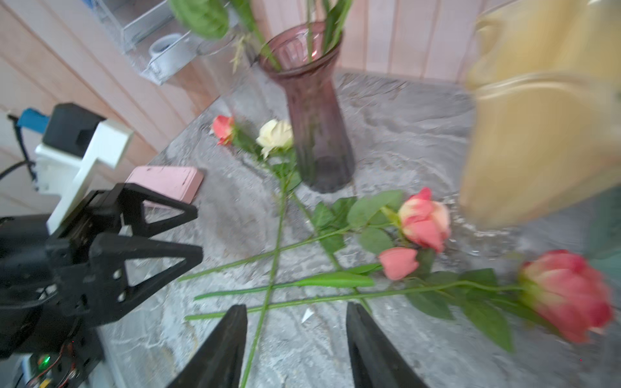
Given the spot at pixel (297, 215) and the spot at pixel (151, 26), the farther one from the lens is the spot at pixel (151, 26).
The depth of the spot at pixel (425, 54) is 47.6 centimeters.
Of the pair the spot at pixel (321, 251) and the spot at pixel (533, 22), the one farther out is the spot at pixel (321, 251).
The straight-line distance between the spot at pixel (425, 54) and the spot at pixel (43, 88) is 84.3 centimeters.
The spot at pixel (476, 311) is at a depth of 22.4 centimeters.
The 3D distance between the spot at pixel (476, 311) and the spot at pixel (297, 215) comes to 26.0 centimeters.
